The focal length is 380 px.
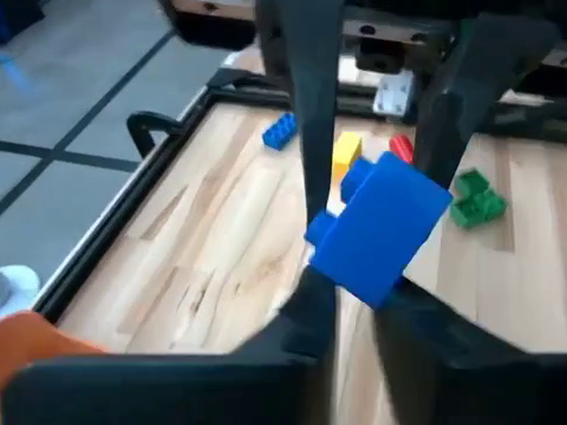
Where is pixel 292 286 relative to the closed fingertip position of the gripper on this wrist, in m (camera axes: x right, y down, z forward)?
(-0.010, 0.064, 0.331)

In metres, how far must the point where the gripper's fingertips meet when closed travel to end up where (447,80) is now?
0.08

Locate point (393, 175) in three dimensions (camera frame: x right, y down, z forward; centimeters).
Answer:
(2.6, -0.9, 8.6)

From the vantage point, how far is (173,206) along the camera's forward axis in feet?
1.77

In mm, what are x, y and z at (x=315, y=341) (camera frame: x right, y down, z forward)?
(5, 21, 62)

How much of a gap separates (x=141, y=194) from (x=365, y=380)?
0.38 meters

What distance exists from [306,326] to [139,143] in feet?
2.12

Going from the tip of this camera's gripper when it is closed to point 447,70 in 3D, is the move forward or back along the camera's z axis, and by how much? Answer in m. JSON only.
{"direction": "forward", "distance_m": 0.028}

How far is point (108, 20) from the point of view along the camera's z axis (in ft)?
10.05

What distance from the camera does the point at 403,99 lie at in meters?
0.60

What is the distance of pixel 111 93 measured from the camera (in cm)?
237.5

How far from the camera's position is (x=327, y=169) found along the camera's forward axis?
129mm

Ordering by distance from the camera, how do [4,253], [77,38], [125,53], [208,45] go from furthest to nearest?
[77,38], [125,53], [4,253], [208,45]

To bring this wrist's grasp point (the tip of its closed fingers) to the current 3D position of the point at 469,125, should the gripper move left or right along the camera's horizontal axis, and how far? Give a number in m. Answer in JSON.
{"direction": "right", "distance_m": 0.043}

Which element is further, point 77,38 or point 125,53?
point 77,38

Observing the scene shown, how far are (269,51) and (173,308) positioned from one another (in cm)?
35.7

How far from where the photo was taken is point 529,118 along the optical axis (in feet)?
1.71

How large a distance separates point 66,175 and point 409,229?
214.0 cm

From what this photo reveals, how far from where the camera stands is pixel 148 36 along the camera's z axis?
282.0 centimetres

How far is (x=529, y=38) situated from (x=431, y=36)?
0.04m

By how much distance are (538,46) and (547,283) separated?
37.6 centimetres

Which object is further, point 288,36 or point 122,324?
point 122,324

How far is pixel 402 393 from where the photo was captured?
0.08 metres

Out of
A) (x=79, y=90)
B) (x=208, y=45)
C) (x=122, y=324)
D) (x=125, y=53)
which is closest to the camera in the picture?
(x=208, y=45)

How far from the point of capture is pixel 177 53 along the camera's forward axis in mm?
2609

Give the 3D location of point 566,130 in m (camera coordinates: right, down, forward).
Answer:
(0.419, -0.122, 0.525)

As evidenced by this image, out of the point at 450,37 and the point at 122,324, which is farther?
the point at 122,324
